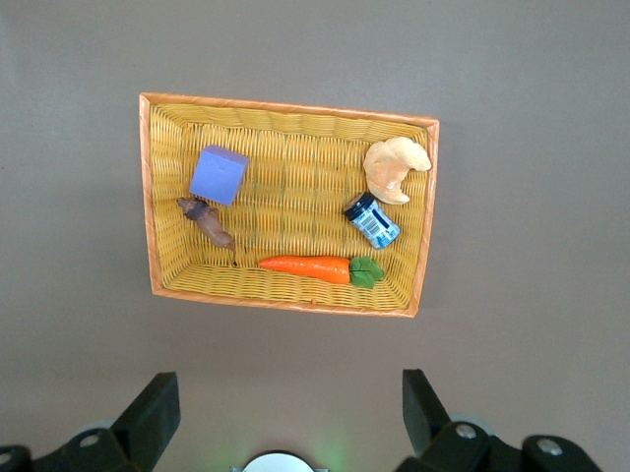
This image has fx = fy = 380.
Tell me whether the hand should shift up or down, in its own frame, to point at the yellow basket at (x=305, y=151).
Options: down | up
up
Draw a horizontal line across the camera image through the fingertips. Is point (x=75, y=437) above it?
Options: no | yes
no
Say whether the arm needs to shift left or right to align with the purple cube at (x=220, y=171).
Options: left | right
left
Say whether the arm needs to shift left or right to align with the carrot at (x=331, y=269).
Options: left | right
right
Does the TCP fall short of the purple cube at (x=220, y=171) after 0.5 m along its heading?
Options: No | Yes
No
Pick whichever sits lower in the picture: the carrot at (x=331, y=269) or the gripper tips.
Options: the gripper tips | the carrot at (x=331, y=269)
the gripper tips
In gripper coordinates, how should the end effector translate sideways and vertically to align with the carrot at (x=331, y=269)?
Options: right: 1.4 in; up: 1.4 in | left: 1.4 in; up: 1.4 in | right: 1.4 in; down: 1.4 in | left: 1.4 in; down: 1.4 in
right: 1.4 in; down: 1.4 in
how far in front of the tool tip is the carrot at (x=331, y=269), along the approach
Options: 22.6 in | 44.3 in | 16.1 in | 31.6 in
16.1 in
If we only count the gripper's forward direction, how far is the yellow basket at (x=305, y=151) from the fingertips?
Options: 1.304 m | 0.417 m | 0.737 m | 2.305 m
0.417 m
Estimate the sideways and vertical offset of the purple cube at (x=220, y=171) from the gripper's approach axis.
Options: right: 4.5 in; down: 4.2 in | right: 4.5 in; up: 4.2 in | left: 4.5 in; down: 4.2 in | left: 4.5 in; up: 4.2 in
left: 4.5 in; up: 4.2 in
